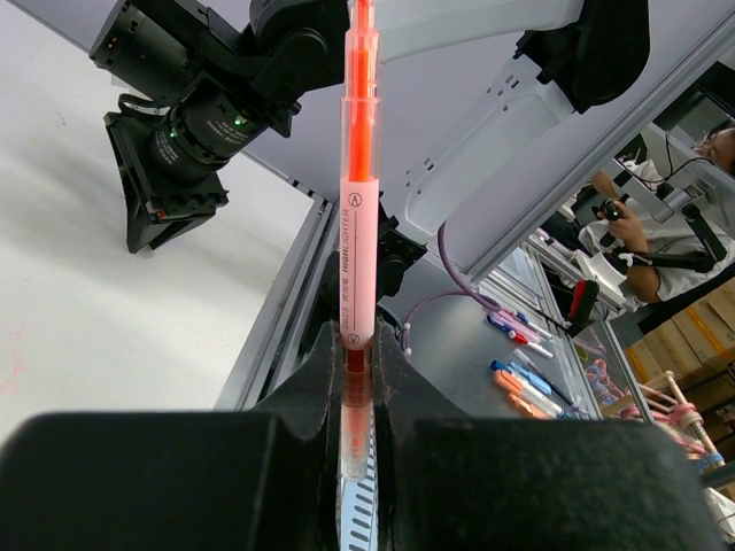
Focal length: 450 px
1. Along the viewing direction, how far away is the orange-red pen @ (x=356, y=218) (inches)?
4.3 inches.
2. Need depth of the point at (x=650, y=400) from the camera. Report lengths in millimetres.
2121 millimetres.
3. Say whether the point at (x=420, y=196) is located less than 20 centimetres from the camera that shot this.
No.
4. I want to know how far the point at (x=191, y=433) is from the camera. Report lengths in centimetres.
3.6 centimetres.
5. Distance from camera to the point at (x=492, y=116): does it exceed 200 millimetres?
Yes.
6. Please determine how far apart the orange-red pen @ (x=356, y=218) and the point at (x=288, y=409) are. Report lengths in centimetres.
5.0 centimetres.
